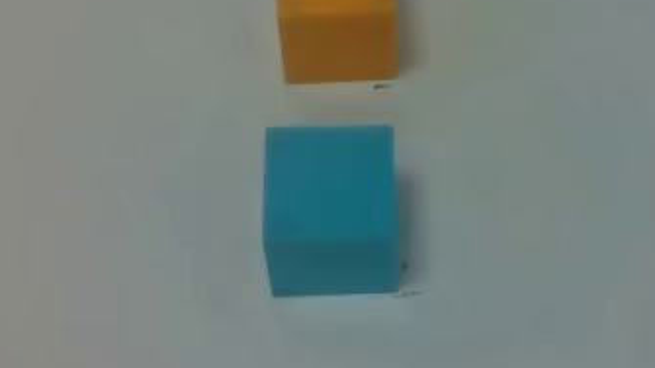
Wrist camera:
Grasp planning: width of the blue block? Roughly is fine. about 40 millimeters
I'd like the distance from the camera to the blue block. Roughly is fine. about 358 millimeters
